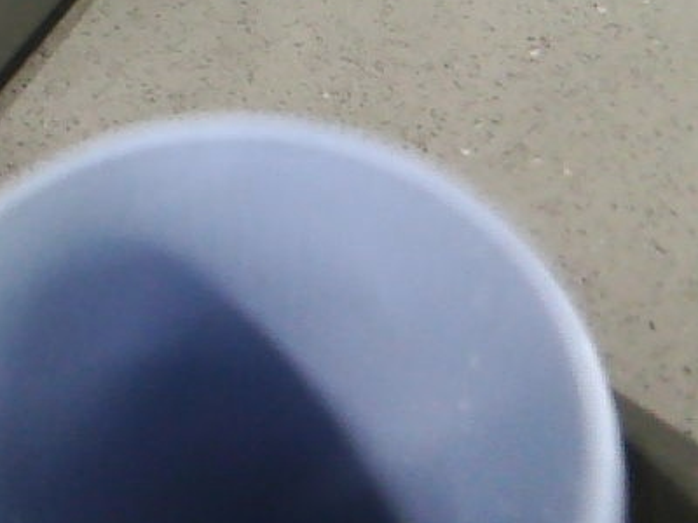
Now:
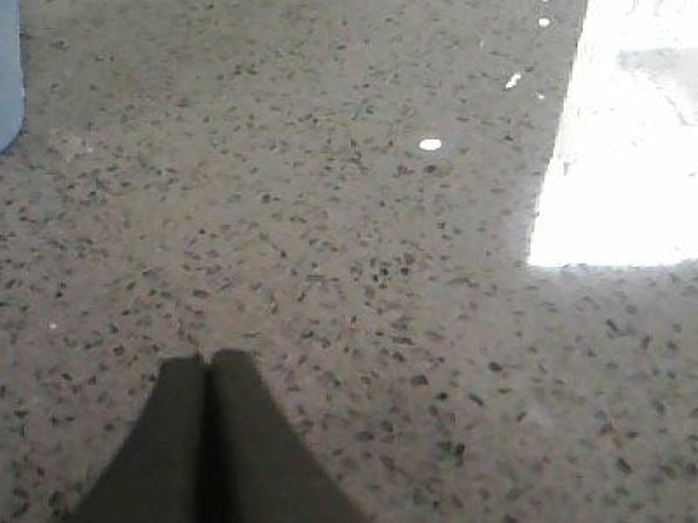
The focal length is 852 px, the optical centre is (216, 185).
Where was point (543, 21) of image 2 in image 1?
out of view
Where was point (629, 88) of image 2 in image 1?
out of view
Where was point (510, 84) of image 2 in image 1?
out of view
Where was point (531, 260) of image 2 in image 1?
out of view
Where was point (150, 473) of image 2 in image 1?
on the gripper
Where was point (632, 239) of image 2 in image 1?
out of view
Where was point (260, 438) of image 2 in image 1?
on the gripper
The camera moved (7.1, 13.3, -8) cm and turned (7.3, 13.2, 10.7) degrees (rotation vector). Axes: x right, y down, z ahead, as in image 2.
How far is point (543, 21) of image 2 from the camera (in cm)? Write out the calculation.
Match in image 1: out of view, so can't triangulate
Estimated depth ≈ 27.4 cm
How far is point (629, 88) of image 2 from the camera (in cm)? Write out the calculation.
Match in image 1: out of view, so can't triangulate
Estimated depth ≈ 24.1 cm
